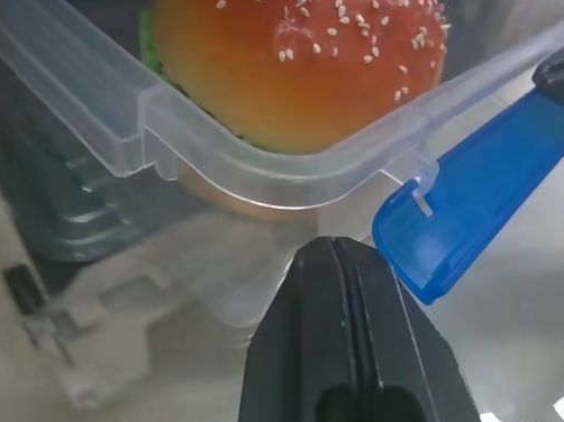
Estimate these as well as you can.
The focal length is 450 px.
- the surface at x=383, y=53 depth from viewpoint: 13.2 cm
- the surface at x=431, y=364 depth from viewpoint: 6.1 cm
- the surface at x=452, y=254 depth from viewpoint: 11.8 cm
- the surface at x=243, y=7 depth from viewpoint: 12.3 cm
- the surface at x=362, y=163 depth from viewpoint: 11.0 cm
